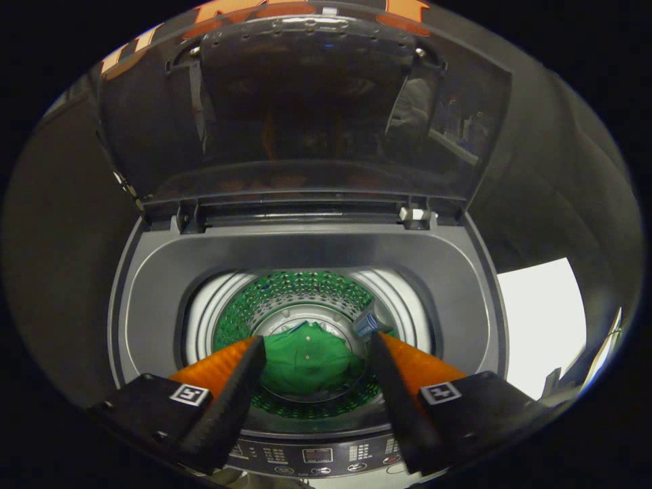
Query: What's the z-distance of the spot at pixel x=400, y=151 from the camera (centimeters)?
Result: 19.7 cm.
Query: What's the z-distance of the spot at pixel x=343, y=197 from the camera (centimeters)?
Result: 24.1 cm.
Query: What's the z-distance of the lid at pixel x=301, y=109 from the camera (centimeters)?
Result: 15.6 cm.
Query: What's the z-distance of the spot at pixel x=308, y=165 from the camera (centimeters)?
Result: 20.7 cm.
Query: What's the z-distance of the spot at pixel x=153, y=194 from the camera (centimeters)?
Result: 19.7 cm.
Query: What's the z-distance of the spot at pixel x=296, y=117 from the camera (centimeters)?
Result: 16.4 cm.
